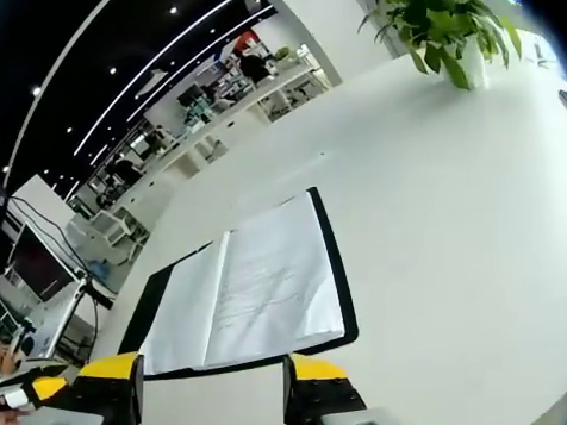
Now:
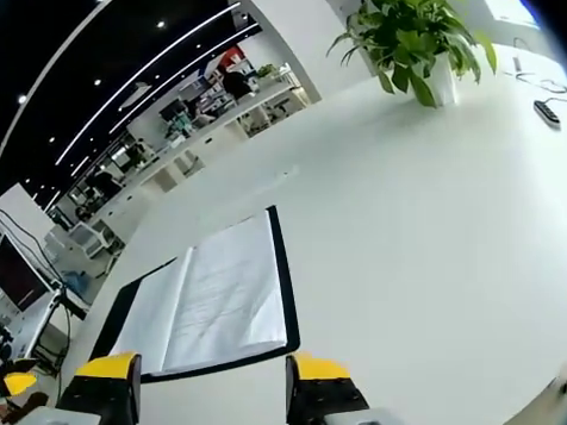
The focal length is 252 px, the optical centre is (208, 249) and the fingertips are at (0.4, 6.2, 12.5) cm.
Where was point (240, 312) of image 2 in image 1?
[292, 300]
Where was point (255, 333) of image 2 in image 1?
[312, 323]
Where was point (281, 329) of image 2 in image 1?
[338, 318]
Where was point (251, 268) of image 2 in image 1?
[301, 251]
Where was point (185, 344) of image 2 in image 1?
[230, 335]
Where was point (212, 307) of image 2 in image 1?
[259, 295]
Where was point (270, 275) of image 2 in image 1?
[322, 260]
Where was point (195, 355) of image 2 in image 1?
[244, 347]
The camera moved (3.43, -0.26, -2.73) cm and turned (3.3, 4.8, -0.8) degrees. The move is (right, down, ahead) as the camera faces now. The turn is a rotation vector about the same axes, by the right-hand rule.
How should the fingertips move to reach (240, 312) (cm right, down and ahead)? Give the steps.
Same point in image 1: (292, 300)
Lens distortion: too large to triangulate
Depth ≈ 31.9 cm
Right of the camera ≈ 4.1 cm
Down from the camera ≈ 8.2 cm
From the fingertips = (right, down, depth) - fingertips = (4.1, 8.2, 31.9) - (0.4, 6.2, 12.5) = (3.7, 2.0, 19.4) cm
Between the fingers? no
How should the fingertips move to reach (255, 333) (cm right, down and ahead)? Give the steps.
Same point in image 1: (312, 323)
Lens distortion: too large to triangulate
Depth ≈ 27.1 cm
Right of the camera ≈ 5.4 cm
Down from the camera ≈ 9.6 cm
From the fingertips = (right, down, depth) - fingertips = (5.4, 9.6, 27.1) - (0.4, 6.2, 12.5) = (5.0, 3.4, 14.6) cm
Between the fingers? no
